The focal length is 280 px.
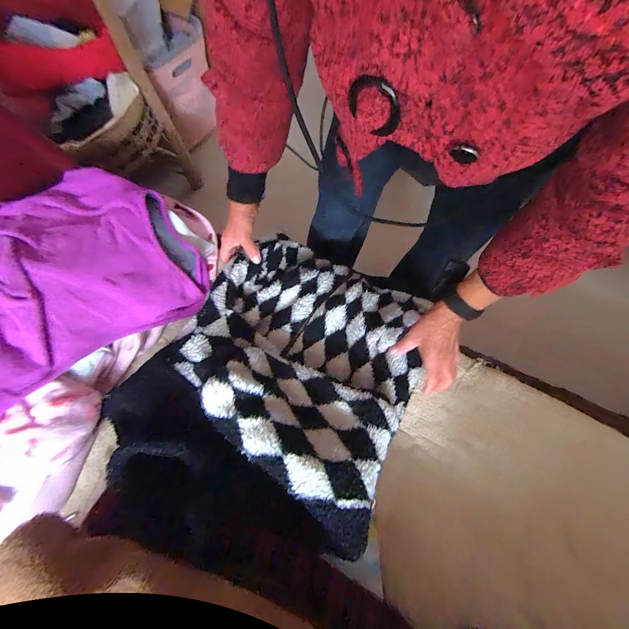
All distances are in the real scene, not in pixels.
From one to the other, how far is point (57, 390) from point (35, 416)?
1.55 inches

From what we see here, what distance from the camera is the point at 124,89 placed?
857mm

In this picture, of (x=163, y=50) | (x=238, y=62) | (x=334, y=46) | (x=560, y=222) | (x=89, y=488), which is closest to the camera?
(x=334, y=46)

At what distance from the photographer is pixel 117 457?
1.113 feet

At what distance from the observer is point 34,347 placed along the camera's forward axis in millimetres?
414

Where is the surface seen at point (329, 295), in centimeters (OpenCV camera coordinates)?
(3.1, -3.8, 57.3)

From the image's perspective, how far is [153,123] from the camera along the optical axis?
0.951 m

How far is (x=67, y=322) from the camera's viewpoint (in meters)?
0.440

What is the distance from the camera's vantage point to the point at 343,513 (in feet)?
1.073

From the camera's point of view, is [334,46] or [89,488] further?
[89,488]

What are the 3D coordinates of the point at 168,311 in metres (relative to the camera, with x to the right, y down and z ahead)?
(-0.275, -0.006, 0.526)

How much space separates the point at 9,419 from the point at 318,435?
1.376 feet

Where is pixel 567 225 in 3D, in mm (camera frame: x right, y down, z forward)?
(247, -87, 274)

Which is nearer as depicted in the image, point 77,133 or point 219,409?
point 219,409

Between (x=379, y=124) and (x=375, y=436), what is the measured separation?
14.33 inches

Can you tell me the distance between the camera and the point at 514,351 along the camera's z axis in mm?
1652

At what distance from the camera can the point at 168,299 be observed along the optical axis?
0.528 metres

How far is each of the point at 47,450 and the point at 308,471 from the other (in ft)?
1.206

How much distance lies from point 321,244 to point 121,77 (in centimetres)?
78.4

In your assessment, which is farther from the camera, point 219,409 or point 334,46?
point 219,409

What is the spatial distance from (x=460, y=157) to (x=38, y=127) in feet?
3.455

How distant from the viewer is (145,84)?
90.8 centimetres

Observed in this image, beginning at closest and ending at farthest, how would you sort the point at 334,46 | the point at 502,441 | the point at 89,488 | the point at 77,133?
the point at 334,46, the point at 89,488, the point at 502,441, the point at 77,133
